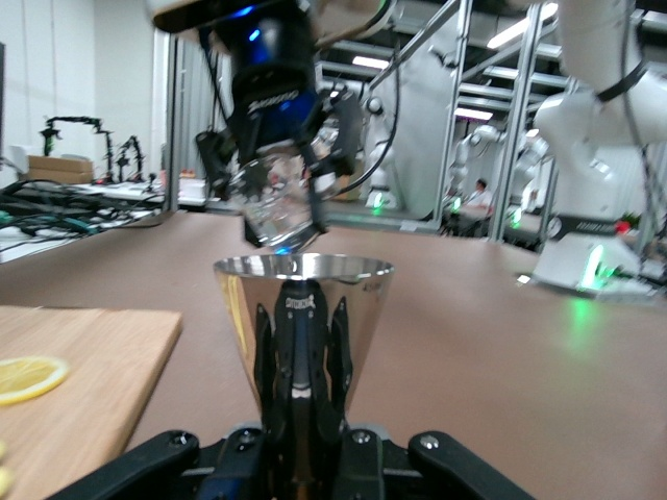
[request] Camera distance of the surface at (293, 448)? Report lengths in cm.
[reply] about 10.6 cm
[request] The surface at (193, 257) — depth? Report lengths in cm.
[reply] about 73.9 cm
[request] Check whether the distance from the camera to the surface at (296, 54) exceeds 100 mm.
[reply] yep
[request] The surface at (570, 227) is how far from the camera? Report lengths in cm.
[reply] about 78.8 cm
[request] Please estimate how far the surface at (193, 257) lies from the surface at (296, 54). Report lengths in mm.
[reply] about 526 mm
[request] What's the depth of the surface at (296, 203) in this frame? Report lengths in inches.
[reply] about 12.0 in
